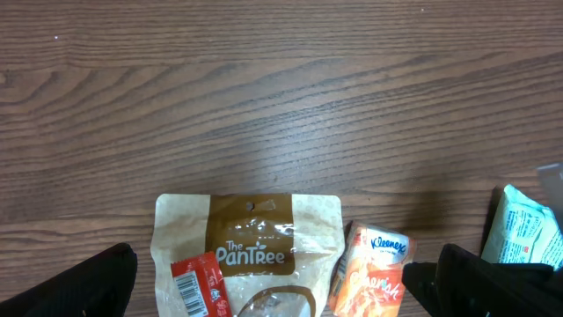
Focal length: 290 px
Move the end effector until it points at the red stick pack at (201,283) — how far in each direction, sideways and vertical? 58 mm to the left; 98 mm down.
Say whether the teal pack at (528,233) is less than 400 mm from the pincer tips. Yes.
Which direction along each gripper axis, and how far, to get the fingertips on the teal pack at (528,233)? 211 mm to the right; 92 mm down; 120 mm forward.
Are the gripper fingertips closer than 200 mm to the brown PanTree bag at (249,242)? Yes.
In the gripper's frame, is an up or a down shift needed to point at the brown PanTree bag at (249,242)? Down.
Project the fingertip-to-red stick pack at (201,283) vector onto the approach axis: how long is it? 73 mm.
